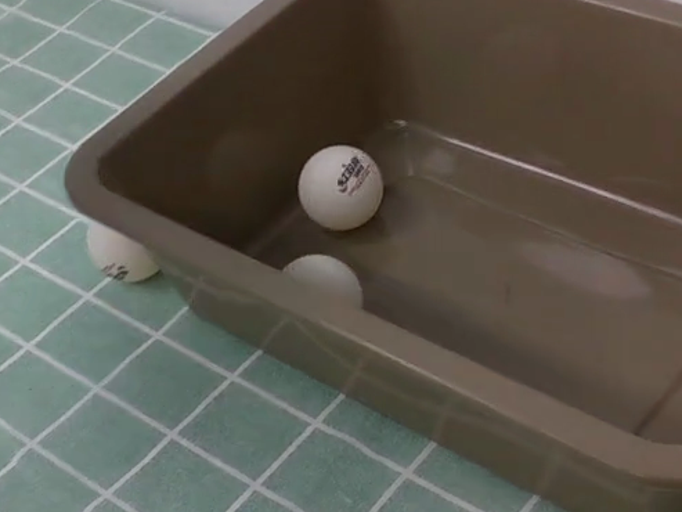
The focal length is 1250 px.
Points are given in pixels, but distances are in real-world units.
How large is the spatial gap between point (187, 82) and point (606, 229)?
0.672ft

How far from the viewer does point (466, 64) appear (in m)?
0.63

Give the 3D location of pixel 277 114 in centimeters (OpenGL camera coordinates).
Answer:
(-3.1, 6.9, -61.1)

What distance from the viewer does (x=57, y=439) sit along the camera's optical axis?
0.54 metres

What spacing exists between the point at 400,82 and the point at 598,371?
0.671 feet

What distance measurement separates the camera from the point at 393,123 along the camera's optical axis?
26.41 inches

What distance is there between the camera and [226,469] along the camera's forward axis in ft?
1.69

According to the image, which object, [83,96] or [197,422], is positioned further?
[83,96]

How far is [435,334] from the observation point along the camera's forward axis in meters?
0.56

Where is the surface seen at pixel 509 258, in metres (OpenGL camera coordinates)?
(0.078, -0.001, -0.587)

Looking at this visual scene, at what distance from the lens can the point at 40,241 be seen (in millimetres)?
641

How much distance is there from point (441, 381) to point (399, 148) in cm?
25.5

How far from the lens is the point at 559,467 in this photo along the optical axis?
44.3 cm

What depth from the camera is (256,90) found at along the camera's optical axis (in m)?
0.60

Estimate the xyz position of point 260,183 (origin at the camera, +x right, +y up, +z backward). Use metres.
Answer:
(-0.039, 0.035, -0.614)

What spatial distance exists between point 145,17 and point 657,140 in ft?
1.17

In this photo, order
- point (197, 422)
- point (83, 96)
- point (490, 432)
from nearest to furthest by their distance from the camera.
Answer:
point (490, 432)
point (197, 422)
point (83, 96)

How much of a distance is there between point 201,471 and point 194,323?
0.09 m

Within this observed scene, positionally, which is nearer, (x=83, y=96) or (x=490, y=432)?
(x=490, y=432)

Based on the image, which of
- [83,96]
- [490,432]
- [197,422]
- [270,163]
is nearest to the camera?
[490,432]

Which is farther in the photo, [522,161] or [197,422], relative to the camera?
[522,161]

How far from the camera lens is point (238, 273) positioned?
46.7cm

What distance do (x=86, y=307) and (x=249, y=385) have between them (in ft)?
0.33
